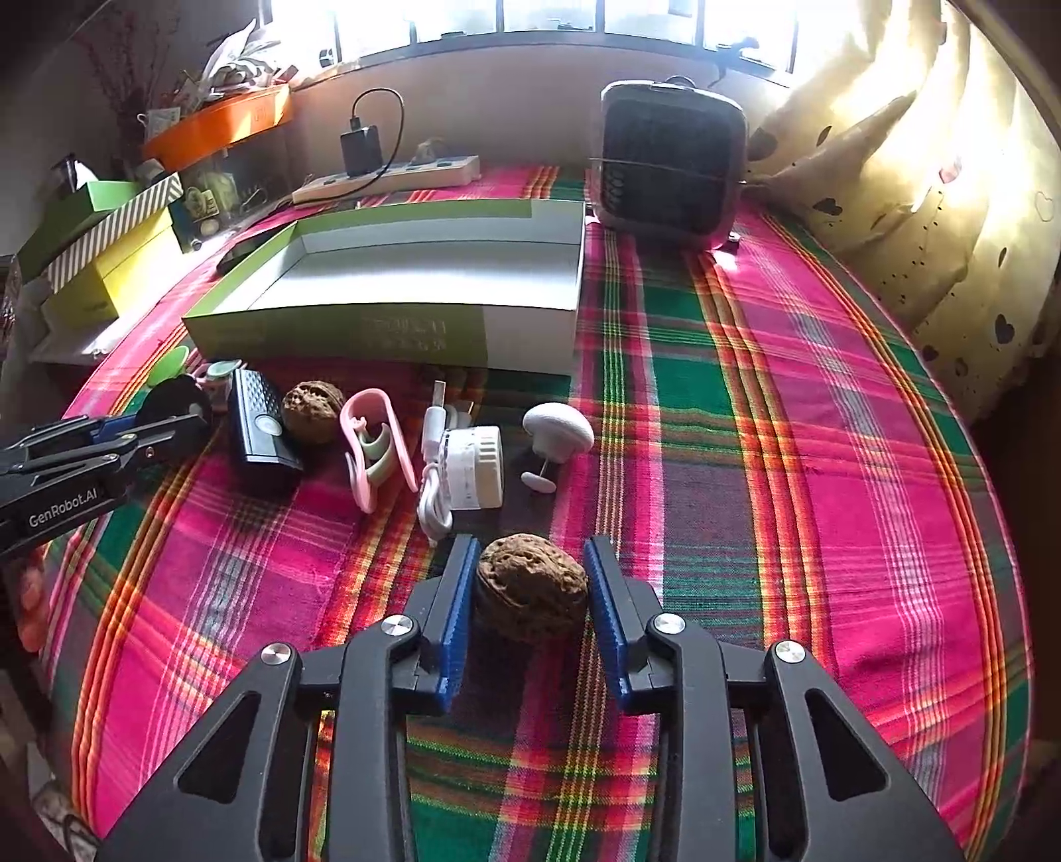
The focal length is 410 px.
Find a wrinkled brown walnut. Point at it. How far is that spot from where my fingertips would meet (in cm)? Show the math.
Where the fingertips would meet: at (532, 556), depth ~ 12.9 cm
Wrinkled brown walnut: at (532, 587), depth ~ 9.7 cm
Ahead = object depth - fingertip depth = 9.7 - 12.9 = -3.2 cm
Right of the fingertips ~ 0.0 cm
Down from the fingertips ~ -0.1 cm
Straight-line distance = sqrt(ahead**2 + right**2 + down**2) = sqrt((-3.2)**2 + 0.0**2 + (-0.1)**2) = 3.2 cm
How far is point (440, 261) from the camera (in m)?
0.26
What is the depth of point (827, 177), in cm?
32.6
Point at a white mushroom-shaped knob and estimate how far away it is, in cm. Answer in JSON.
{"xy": [558, 429], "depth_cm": 13.6}
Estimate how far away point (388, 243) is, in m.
0.28
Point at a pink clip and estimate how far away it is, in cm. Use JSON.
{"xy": [370, 408], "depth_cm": 15.2}
